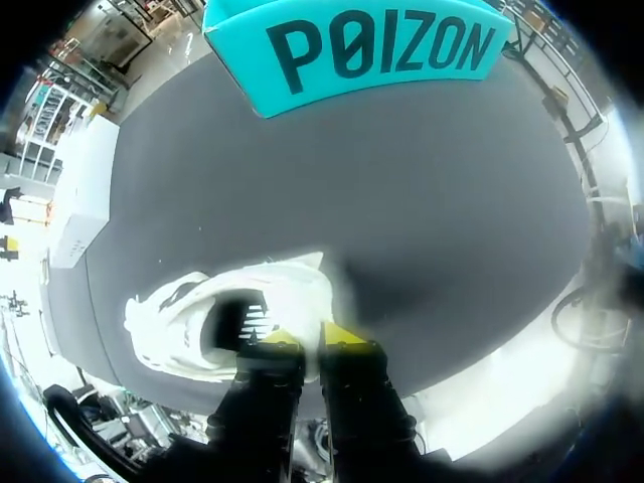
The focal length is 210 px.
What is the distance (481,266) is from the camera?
0.636 feet

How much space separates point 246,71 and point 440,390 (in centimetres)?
43.9

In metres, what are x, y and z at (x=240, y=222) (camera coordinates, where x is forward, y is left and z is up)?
(0.238, 0.088, 0.025)

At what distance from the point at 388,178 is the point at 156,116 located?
0.464 metres

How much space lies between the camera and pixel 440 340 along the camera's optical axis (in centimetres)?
19.6

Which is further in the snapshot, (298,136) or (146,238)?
(146,238)

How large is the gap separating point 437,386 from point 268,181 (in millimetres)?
334

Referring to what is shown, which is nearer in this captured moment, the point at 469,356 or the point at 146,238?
the point at 469,356

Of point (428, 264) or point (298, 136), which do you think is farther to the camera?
point (298, 136)

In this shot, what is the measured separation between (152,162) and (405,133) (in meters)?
0.403

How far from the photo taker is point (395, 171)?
0.216 metres

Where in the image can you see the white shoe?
(190,312)

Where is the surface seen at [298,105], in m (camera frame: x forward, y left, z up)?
(0.234, 0.023, 0.181)

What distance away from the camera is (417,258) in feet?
0.679

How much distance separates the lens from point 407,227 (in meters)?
0.211

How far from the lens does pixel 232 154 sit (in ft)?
0.810

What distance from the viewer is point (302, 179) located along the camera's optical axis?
23.0 cm

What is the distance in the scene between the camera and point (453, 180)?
0.673 ft
